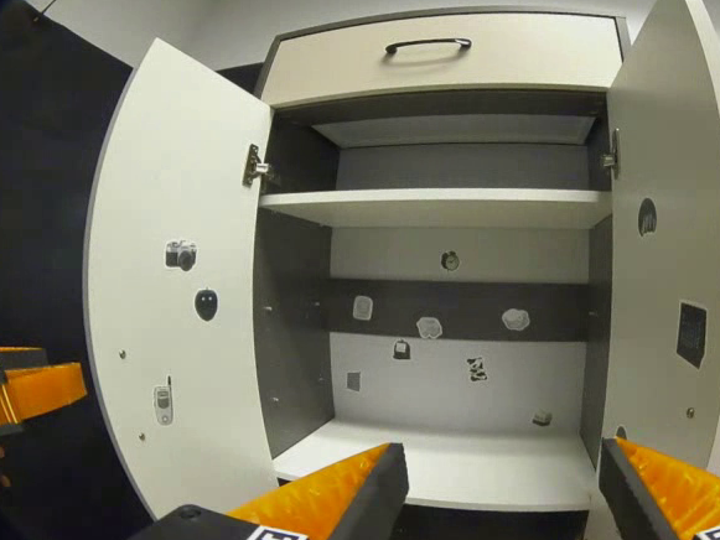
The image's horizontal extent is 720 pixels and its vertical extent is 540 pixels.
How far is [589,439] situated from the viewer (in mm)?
530

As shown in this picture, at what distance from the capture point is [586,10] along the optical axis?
0.392 m

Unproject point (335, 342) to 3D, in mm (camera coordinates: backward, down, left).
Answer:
(-792, 162, 55)

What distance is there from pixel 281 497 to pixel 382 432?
64.8 centimetres

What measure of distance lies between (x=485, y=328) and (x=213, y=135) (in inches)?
22.67

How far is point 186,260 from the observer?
1.408 feet

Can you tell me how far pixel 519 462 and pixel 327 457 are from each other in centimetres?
31.4

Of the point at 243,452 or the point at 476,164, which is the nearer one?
the point at 243,452

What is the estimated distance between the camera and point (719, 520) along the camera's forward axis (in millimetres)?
50

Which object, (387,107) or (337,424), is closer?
(387,107)

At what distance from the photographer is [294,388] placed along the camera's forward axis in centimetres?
64.6

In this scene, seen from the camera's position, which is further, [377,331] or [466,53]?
[377,331]

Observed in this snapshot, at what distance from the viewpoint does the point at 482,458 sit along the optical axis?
1.863 ft

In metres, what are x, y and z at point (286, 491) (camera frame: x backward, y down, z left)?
(-0.112, 0.080, 0.031)

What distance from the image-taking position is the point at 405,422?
0.742 metres

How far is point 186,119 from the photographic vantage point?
16.61 inches

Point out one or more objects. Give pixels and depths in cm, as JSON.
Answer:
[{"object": "drawer", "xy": [449, 51], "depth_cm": 44.7}, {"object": "dark square label", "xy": [692, 333], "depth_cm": 17.5}, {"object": "back panel", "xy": [449, 321], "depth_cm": 72.1}]

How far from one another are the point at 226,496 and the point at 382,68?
26.21 inches
